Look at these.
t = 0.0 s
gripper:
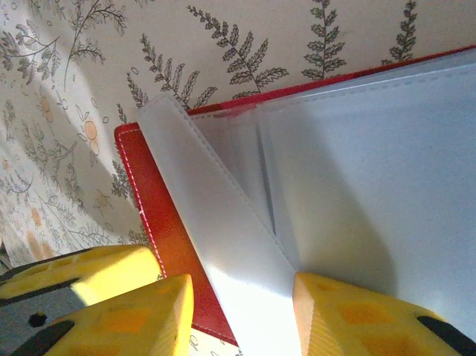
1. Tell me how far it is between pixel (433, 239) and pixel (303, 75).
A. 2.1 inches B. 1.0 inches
A
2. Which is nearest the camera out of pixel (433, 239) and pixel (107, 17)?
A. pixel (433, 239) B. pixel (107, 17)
A
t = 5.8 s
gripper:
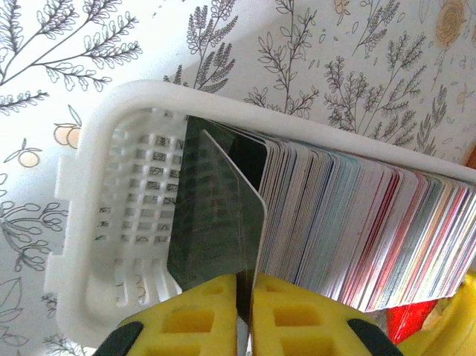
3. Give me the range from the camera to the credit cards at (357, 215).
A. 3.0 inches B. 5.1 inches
B
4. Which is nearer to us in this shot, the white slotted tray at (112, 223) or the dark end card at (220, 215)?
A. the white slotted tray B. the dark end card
B
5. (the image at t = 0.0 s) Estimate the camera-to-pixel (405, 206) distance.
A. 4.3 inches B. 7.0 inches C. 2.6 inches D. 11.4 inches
C
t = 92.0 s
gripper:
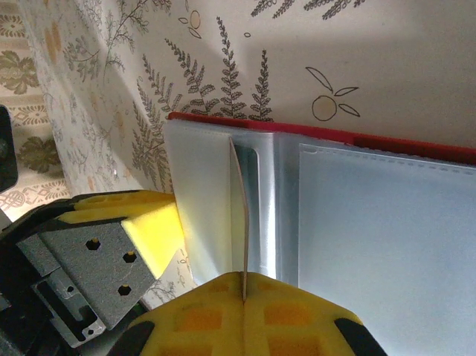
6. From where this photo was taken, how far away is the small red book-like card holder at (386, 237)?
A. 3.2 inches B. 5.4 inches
A
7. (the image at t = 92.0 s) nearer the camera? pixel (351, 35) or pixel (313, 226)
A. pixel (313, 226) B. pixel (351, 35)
B
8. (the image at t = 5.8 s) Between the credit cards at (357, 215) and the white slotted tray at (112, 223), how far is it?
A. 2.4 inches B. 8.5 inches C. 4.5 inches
C
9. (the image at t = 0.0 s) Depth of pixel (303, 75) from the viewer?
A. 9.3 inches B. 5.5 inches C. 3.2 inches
C
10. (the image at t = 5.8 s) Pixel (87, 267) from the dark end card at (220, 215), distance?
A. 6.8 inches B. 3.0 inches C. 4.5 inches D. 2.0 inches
D
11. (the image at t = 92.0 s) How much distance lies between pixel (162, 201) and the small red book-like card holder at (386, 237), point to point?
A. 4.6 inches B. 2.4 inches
A
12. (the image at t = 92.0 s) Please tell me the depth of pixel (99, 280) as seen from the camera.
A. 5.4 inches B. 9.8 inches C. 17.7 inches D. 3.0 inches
A
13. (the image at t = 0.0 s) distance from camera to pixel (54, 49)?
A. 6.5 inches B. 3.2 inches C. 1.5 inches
A
